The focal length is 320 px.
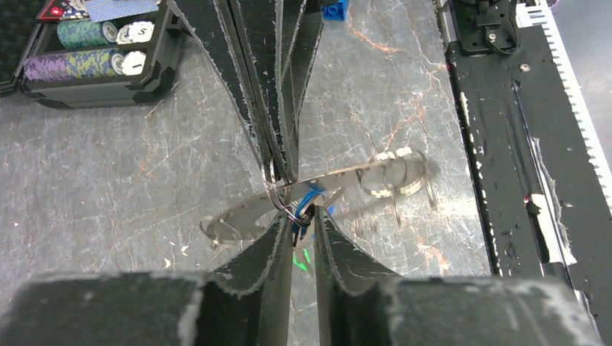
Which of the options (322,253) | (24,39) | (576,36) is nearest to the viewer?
(322,253)

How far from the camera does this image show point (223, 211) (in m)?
0.385

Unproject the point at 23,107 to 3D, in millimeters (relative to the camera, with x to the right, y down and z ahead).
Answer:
(-438, -102, 498)

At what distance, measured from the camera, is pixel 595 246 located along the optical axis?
12.13 inches

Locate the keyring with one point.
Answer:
[240, 217]

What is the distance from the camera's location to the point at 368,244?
34.7 cm

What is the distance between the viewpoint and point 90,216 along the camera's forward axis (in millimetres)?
413

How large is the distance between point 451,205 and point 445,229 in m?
0.027

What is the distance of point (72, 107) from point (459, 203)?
0.540 m

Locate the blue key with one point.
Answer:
(302, 202)

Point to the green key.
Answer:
[302, 260]

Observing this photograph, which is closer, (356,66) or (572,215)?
(572,215)

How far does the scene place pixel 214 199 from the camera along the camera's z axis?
15.50 inches

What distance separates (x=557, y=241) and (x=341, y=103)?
274 mm

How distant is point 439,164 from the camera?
364 mm

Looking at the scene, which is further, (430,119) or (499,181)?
(430,119)

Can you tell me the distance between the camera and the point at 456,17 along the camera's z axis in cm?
41.7

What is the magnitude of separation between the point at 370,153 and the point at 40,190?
445mm

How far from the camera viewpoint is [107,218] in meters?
0.408

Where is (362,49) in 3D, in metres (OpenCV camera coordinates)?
(0.076, -0.166, 0.435)
